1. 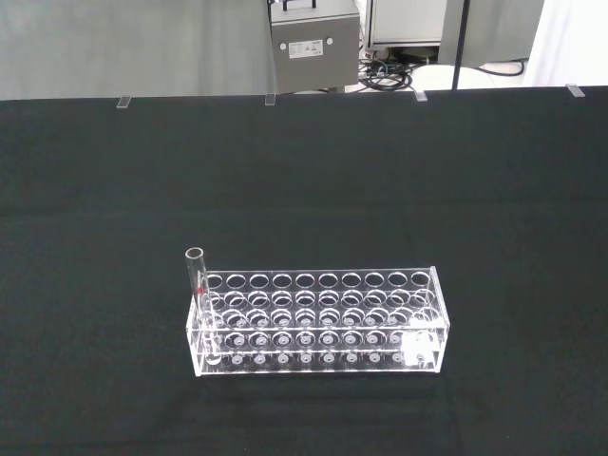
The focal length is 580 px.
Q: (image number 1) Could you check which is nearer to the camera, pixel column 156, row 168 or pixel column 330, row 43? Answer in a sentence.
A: Pixel column 156, row 168 is nearer.
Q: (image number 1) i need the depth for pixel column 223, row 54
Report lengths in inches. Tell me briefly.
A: Maybe 69 inches.
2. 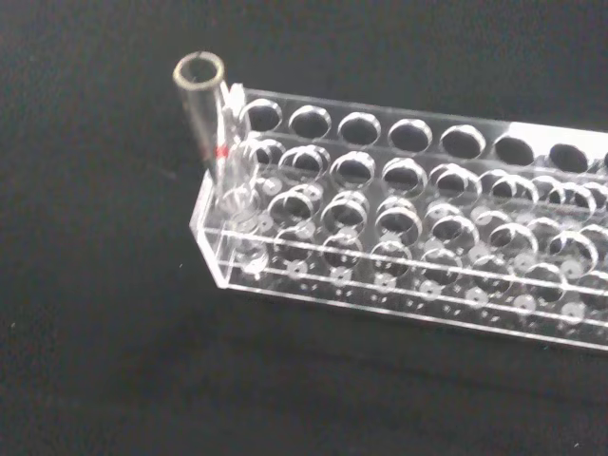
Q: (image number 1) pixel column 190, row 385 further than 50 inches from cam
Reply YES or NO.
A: NO.
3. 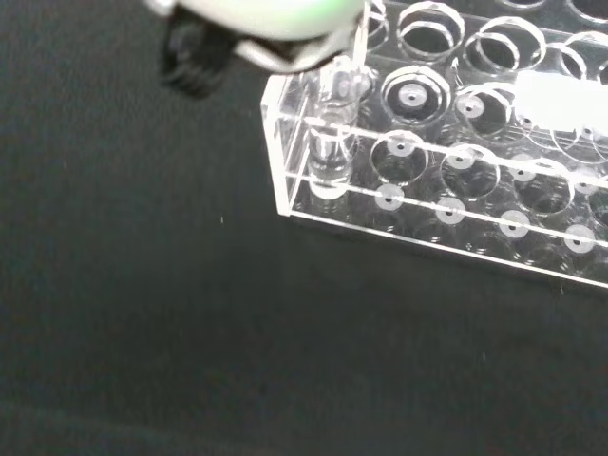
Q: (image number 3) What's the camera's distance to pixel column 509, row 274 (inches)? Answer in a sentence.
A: I'd say 9 inches.
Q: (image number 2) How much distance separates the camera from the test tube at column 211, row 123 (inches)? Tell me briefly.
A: Maybe 8 inches.
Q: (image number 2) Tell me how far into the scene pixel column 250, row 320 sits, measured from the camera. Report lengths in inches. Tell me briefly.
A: Close to 12 inches.
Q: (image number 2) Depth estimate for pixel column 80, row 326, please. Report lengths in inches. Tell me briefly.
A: Maybe 12 inches.
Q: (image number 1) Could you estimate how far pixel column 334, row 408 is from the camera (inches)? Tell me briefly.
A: 22 inches from the camera.
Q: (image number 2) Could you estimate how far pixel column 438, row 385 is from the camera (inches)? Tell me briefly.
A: Estimated at 12 inches.
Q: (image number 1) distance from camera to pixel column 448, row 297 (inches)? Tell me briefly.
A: Roughly 27 inches.
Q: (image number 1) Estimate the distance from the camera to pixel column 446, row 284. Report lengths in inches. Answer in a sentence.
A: It's 27 inches away.
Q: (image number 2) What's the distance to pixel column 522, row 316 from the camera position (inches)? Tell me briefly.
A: Approximately 12 inches.
